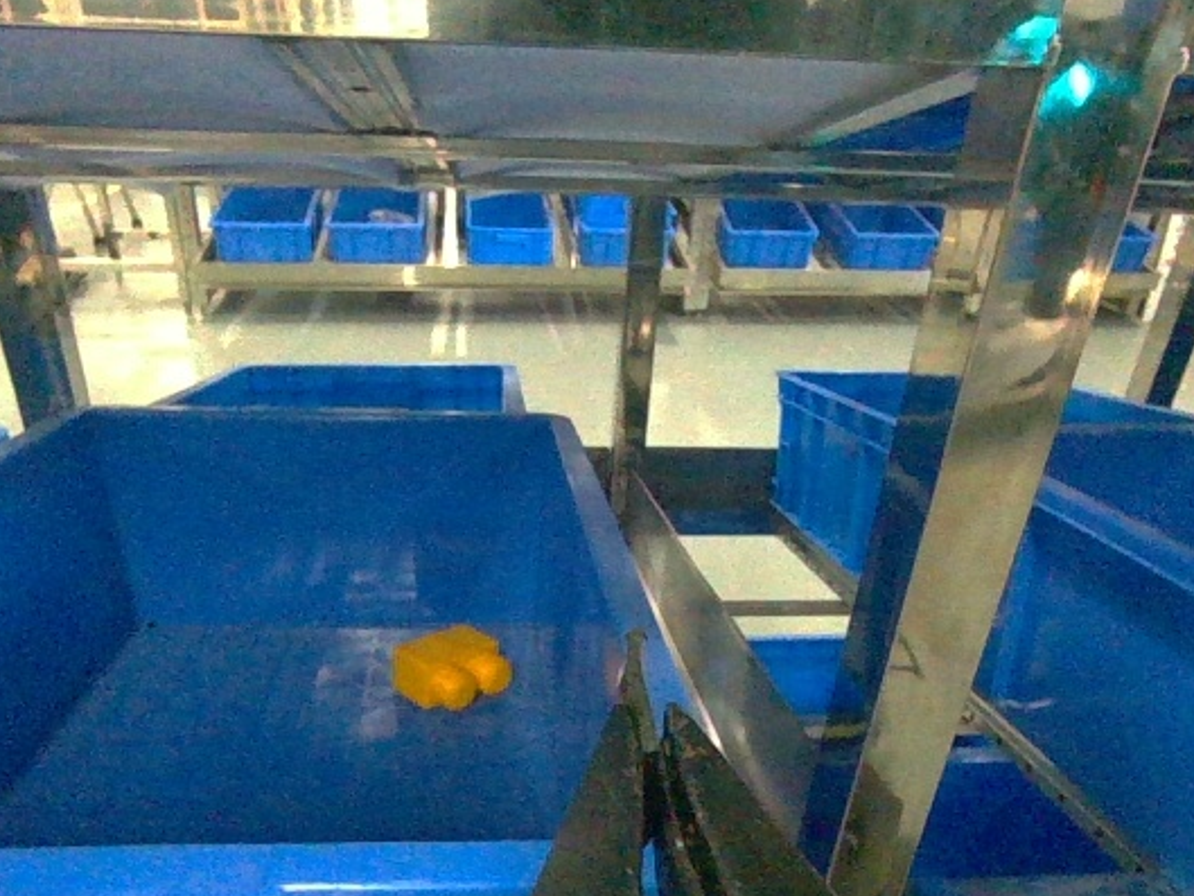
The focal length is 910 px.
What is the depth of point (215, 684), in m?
0.619
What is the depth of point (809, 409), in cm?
101.0
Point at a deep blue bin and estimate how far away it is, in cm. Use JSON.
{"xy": [434, 387], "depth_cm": 107.5}
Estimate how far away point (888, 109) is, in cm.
33.3
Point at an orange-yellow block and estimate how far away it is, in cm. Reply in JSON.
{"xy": [443, 669], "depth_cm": 59.3}
